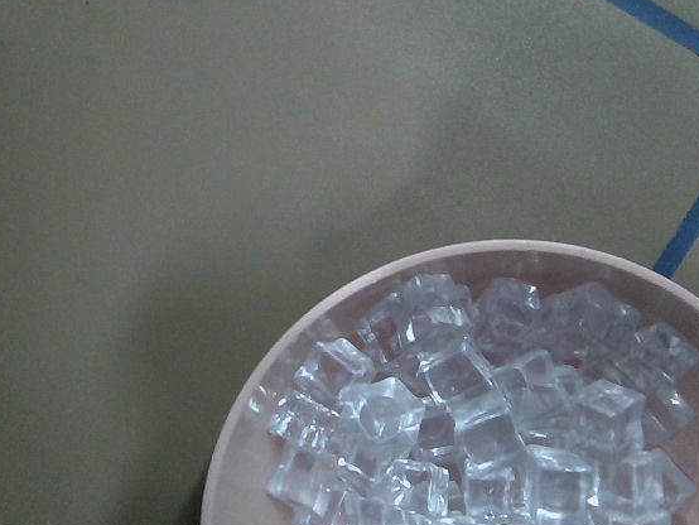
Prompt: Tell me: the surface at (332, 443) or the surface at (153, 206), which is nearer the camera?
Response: surface at (332, 443)

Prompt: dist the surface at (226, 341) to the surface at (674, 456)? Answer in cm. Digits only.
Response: 20.4

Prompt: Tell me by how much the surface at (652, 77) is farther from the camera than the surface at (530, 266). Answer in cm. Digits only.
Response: 6.9

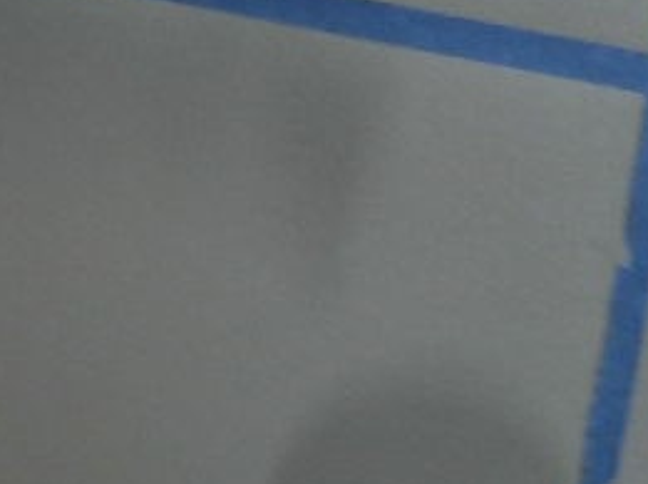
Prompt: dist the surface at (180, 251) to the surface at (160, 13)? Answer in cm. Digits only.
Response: 5.9

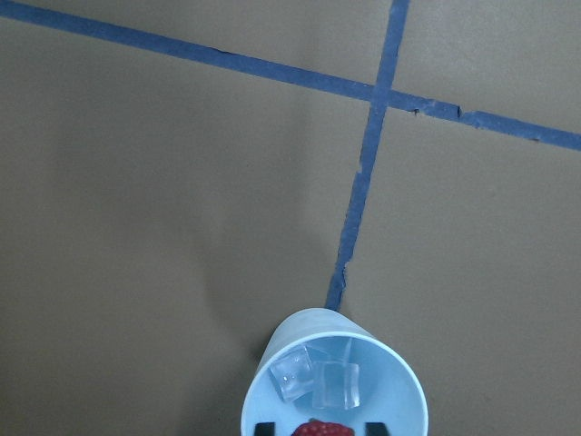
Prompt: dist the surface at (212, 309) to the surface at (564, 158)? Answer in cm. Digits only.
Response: 23.2

